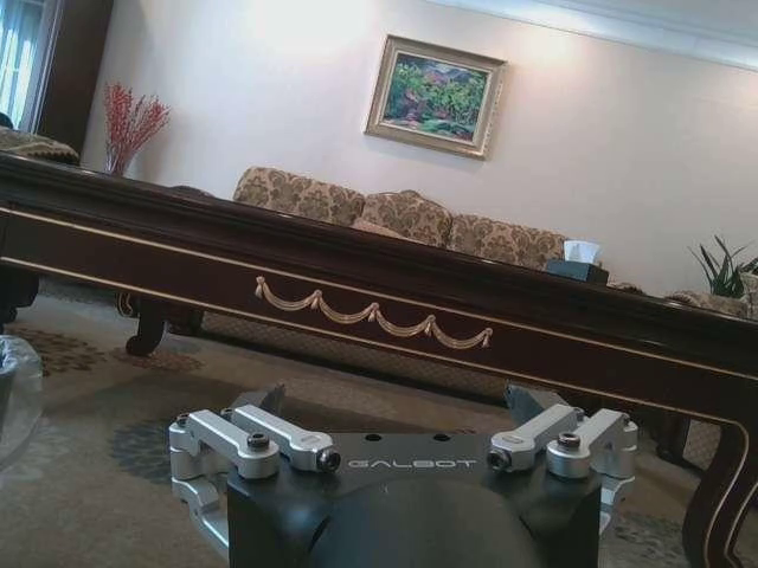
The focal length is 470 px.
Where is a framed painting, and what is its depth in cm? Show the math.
Location: (431, 94)
Endpoints: (375, 83), (496, 111)
Size in pixels = √((496 − 375)² + (111 − 83)²) = 124 px
Actual size ≈ 81.7 cm
Distance = focal length × actual size / size in pixels = 470 × 81.7 / 124 = 309.7 cm
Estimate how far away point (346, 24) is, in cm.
306.1
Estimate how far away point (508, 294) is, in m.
0.87
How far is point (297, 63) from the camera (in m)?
3.07
